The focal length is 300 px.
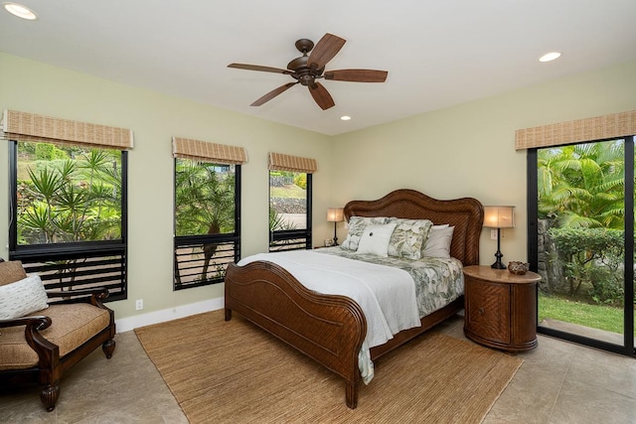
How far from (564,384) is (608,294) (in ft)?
4.10

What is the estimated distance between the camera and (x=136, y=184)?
10.7 ft

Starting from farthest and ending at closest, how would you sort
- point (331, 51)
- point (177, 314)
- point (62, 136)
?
point (177, 314) → point (62, 136) → point (331, 51)

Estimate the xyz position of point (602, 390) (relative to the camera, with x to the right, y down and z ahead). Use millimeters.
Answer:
(2060, 1294, 2137)

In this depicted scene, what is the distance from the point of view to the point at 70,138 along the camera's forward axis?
2840 millimetres

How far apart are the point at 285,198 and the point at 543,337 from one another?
11.8 feet

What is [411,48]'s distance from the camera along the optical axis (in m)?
2.42

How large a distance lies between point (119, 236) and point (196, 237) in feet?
2.68

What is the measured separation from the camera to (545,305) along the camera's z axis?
3.21 metres

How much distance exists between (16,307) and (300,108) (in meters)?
3.31

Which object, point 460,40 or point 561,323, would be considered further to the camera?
point 561,323

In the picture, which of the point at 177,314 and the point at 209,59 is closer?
the point at 209,59

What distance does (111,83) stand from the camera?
10.2ft

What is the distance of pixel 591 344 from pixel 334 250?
2.71 meters

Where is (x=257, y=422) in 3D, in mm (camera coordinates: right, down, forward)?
(-371, 1300, 1822)

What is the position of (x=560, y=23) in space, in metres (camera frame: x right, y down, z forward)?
(1.71, -1.33, 2.08)

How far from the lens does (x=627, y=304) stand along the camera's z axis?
268 cm

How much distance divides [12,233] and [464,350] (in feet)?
13.9

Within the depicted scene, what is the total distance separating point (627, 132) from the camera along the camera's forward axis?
2547 mm

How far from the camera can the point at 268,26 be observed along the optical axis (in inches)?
84.4

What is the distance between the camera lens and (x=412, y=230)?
11.5 ft

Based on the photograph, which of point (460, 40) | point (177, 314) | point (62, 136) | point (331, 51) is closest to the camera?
point (331, 51)

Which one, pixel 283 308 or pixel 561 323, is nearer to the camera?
pixel 283 308
